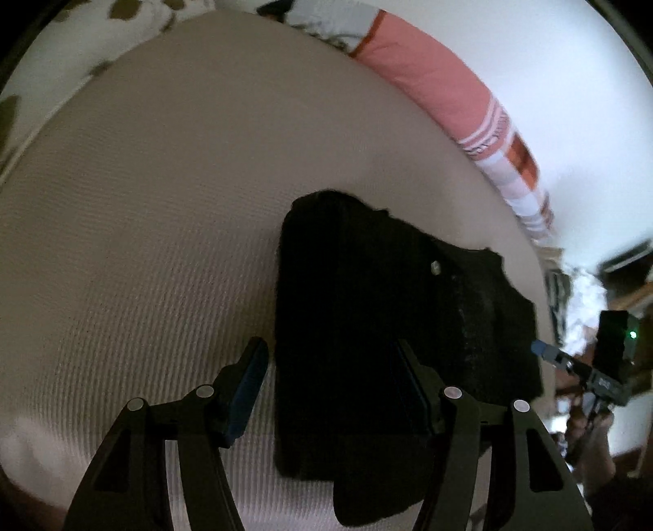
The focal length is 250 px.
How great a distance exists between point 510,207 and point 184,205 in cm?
80.0

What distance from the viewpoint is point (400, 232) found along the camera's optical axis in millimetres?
150

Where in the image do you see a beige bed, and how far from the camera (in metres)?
(143,245), 0.103 metres

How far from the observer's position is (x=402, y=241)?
15.0 centimetres

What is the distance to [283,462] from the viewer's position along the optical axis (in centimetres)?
10.8

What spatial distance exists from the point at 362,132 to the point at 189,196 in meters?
0.20

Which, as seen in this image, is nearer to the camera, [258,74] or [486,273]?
[258,74]

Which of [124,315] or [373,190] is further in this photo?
[373,190]

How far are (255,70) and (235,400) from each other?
279 mm

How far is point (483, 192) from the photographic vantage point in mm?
433

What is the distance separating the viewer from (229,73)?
0.17 m

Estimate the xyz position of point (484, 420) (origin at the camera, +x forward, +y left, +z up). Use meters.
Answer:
(0.061, -0.052, -0.047)

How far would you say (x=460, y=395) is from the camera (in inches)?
2.78

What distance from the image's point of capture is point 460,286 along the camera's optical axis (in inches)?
7.41

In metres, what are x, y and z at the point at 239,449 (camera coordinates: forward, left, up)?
(0.100, 0.044, -0.087)

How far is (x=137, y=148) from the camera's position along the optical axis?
0.11 metres

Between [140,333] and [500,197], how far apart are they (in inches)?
29.55

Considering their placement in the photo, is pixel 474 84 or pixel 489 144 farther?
pixel 489 144
